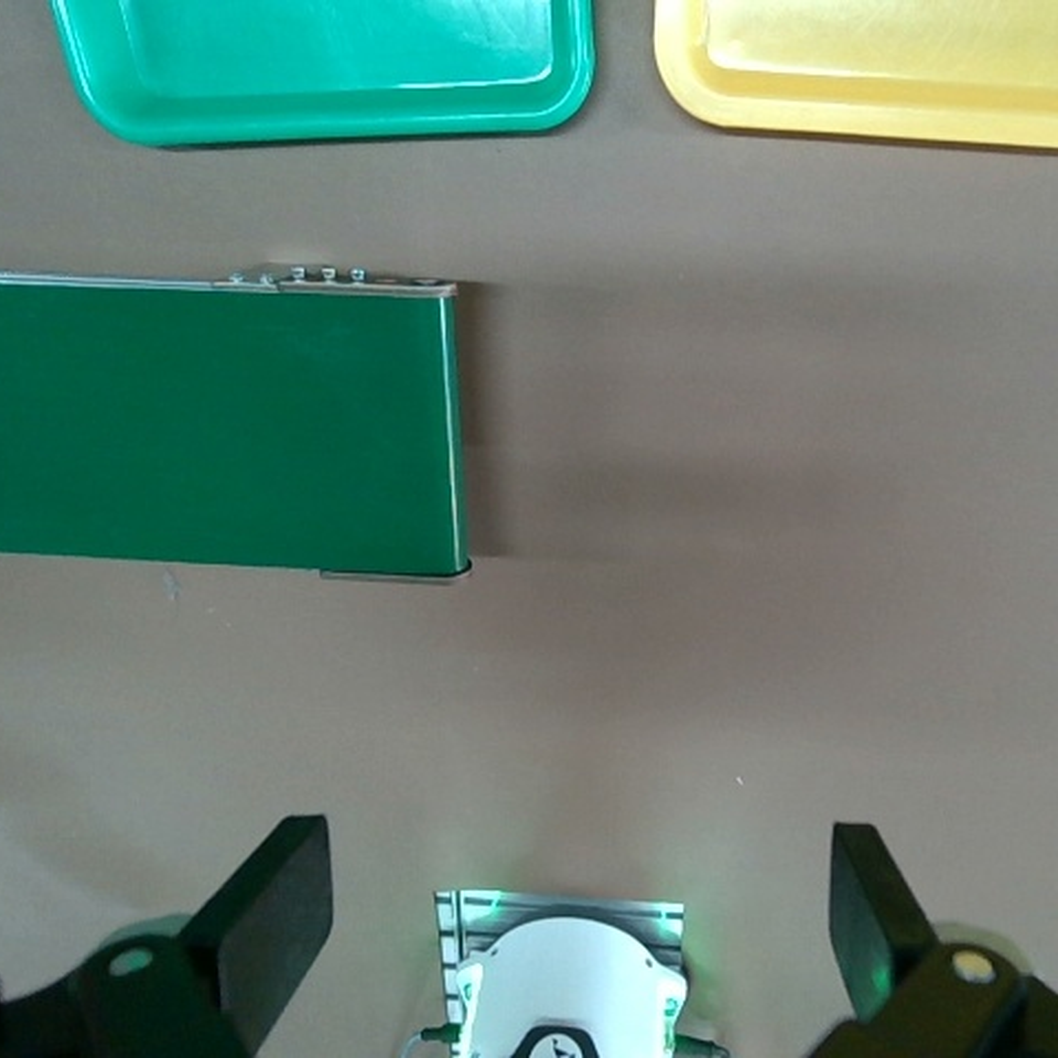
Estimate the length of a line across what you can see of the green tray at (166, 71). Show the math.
Real size ≈ 25.1 cm
Edges: (71, 72), (591, 72)
Apparent size = 591 - 71 = 520 px
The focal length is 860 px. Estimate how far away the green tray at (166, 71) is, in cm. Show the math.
Depth = focal length · real size / apparent size = 860 · 25.1 / 520 = 41.5 cm
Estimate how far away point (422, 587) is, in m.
0.554
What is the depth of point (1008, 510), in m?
0.512
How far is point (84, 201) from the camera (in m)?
0.458
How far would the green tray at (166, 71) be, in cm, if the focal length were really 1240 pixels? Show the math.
Depth = focal length · real size / apparent size = 1240 · 25.1 / 520 = 59.9 cm
